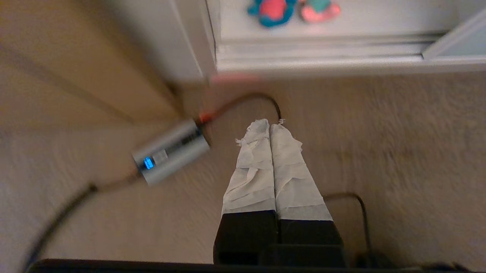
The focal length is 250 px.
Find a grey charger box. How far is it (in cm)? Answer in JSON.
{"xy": [172, 150], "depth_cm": 77.7}
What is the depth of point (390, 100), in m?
0.855
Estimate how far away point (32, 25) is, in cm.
32.9
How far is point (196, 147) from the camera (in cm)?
77.9
